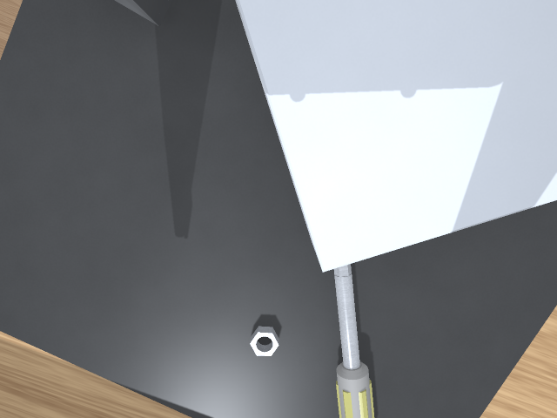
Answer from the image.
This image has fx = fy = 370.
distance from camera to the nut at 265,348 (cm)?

About 19.5 centimeters.

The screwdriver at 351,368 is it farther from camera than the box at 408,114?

Yes.

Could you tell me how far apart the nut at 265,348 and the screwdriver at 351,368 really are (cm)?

About 4.5 centimeters.

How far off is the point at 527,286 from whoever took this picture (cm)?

About 19.3 centimeters.

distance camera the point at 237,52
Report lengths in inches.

About 6.8 inches.

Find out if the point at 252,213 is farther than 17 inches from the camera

No.

